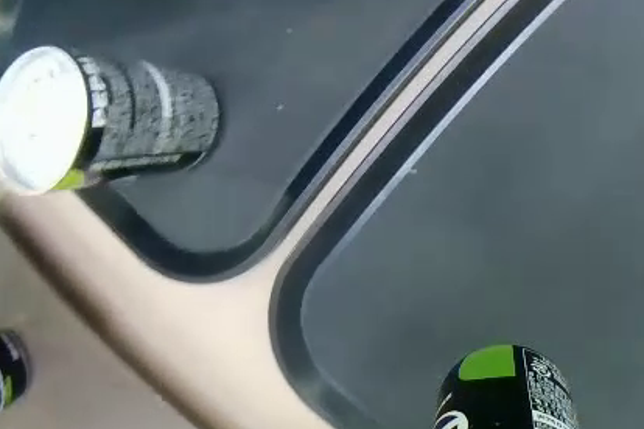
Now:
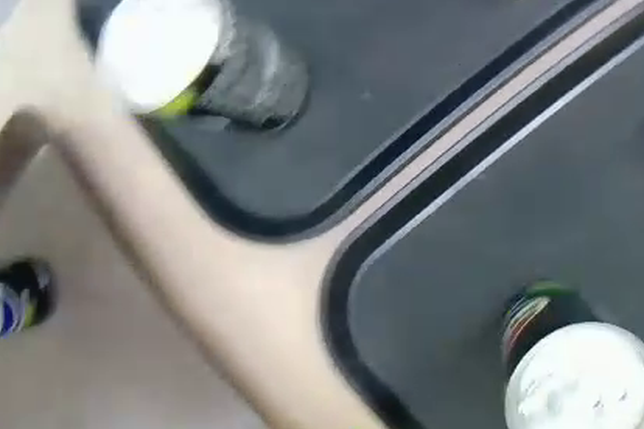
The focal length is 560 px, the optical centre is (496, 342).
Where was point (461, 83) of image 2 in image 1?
[376, 74]
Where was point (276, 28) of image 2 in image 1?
[177, 56]
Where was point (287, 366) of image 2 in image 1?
[258, 396]
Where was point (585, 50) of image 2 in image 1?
[506, 13]
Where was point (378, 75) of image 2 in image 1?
[289, 83]
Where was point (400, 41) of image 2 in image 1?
[304, 42]
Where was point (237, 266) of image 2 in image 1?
[189, 307]
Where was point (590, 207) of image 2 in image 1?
[539, 184]
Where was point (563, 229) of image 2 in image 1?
[514, 212]
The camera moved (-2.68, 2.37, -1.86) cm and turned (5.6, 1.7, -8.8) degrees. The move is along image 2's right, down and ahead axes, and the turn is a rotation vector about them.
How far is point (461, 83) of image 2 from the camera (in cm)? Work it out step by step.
In image 1: (376, 74)
Lens distortion: too large to triangulate
Depth ≈ 26.5 cm
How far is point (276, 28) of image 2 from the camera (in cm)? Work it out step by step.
In image 1: (177, 56)
Lens distortion: too large to triangulate
Depth ≈ 25.4 cm
